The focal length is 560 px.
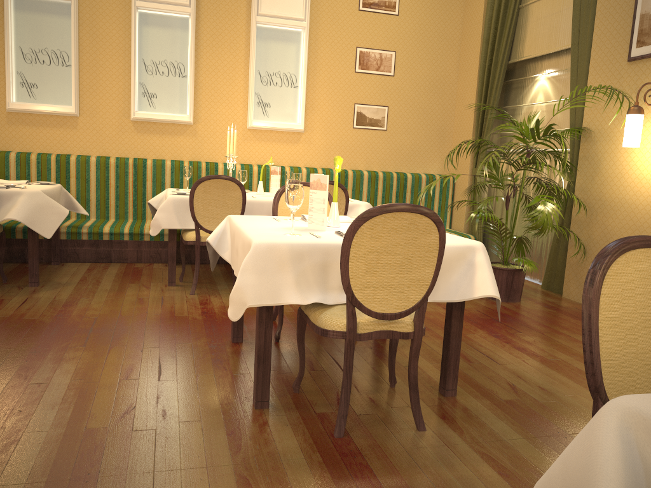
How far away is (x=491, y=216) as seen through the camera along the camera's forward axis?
180 inches

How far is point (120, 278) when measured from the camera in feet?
16.0

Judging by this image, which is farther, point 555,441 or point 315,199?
point 315,199

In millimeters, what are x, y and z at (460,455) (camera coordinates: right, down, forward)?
(521, 816, 2175)

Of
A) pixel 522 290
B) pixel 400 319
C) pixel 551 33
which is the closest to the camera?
pixel 400 319

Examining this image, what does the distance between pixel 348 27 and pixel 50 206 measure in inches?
157

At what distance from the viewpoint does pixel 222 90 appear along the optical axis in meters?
6.34

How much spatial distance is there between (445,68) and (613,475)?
682cm

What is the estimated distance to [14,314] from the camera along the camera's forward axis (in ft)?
12.0

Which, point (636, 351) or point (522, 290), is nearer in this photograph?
point (636, 351)

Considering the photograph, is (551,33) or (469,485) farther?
(551,33)

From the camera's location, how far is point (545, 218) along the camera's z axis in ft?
14.8

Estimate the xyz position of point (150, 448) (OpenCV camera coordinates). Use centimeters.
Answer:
(-65, 76, 209)

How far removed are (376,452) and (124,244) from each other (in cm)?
408

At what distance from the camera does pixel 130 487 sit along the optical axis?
1845 mm

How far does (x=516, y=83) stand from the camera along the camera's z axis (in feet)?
20.6

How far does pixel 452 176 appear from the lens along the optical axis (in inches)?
279

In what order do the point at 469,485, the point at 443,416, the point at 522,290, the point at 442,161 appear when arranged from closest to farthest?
1. the point at 469,485
2. the point at 443,416
3. the point at 522,290
4. the point at 442,161

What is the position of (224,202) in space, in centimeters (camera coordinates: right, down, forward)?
(-79, -33, 441)

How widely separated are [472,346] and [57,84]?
198 inches

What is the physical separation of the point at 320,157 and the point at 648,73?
11.6 feet

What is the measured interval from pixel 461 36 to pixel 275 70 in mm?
2387

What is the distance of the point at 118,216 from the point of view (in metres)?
6.07
